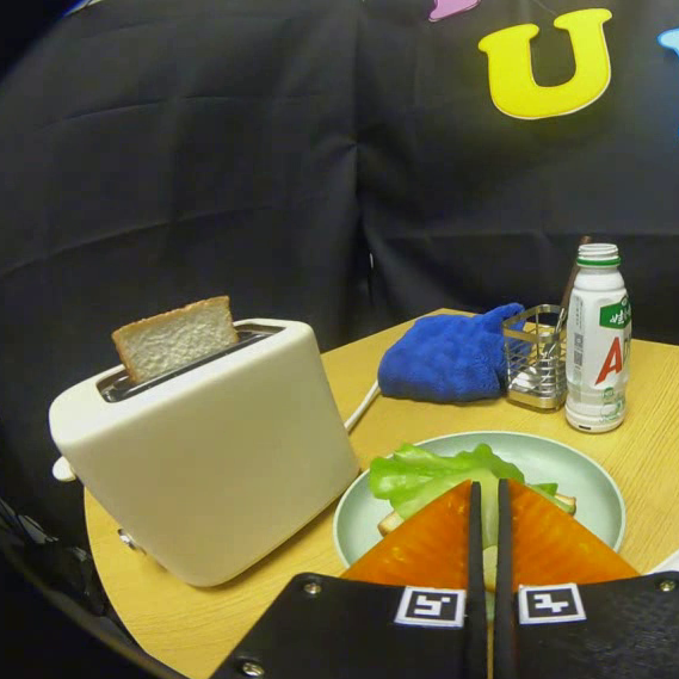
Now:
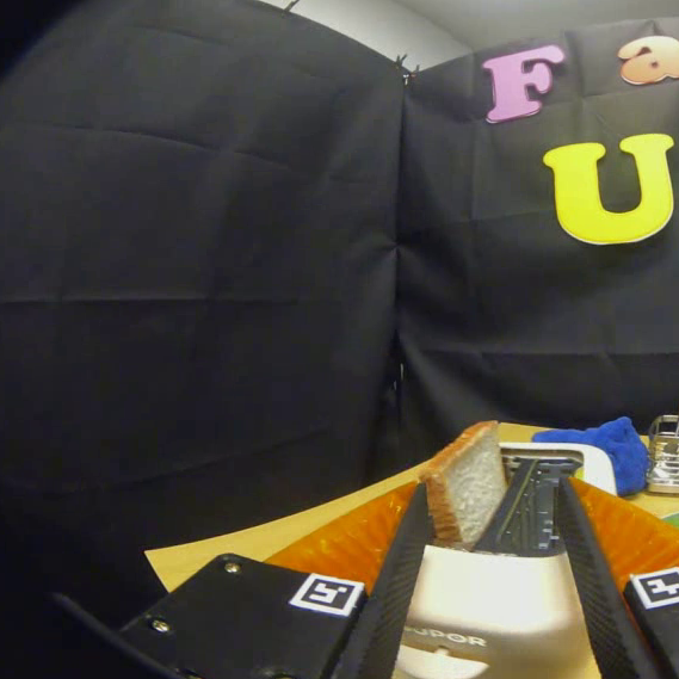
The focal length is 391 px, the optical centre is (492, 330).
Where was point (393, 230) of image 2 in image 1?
[352, 130]
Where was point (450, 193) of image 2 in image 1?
[398, 89]
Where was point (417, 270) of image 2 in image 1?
[374, 163]
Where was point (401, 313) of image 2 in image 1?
[364, 205]
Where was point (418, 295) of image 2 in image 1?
[375, 186]
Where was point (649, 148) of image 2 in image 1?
[585, 22]
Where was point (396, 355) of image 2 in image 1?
[362, 246]
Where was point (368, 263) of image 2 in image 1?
[325, 165]
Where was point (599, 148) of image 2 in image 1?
[532, 28]
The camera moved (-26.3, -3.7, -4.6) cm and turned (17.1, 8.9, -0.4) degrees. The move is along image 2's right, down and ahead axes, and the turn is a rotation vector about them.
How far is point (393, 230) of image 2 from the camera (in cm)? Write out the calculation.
Same point in image 1: (352, 130)
Lens distortion: too large to triangulate
Depth ≈ 104.3 cm
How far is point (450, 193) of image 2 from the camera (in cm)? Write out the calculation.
Same point in image 1: (398, 89)
Lens distortion: too large to triangulate
Depth ≈ 98.1 cm
